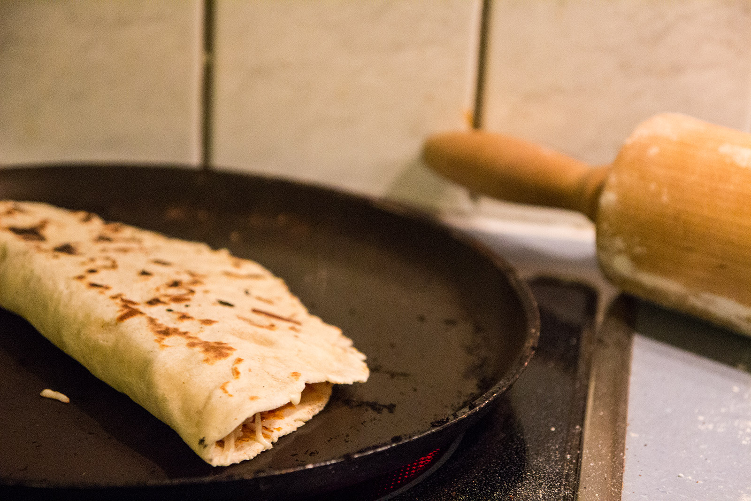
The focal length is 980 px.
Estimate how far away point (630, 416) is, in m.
0.420
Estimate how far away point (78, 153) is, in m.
0.654
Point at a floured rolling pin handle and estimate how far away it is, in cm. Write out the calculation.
Position in the image: (515, 171)
Edges: (425, 146), (601, 190)
Size in the image = √((601 - 425)² + (190 - 146)²) = 181 px
Real size ≈ 10.0 cm
Distance from the camera = focal length × real size / size in the image = 980 × 10.0 / 181 = 54.1 cm
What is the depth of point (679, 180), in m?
0.453
